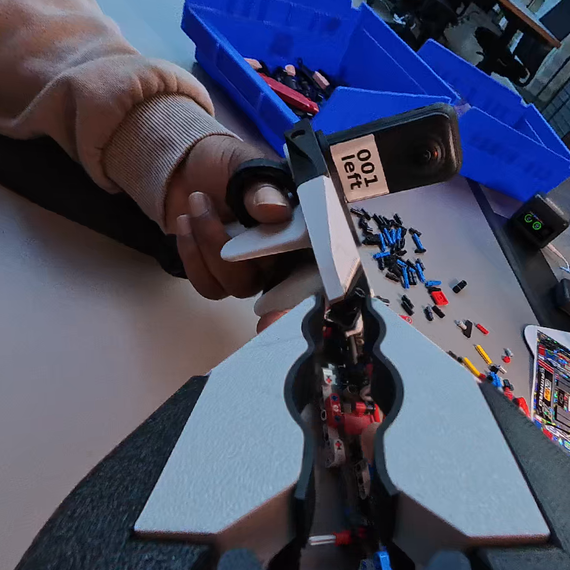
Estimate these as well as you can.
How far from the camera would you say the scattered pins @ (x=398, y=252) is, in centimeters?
45.5
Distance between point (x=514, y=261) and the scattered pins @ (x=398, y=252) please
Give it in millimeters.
249
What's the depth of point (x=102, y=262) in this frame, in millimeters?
305
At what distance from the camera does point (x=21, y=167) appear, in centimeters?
31.2
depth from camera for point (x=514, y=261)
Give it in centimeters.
57.7
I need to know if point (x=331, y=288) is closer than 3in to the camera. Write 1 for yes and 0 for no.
0
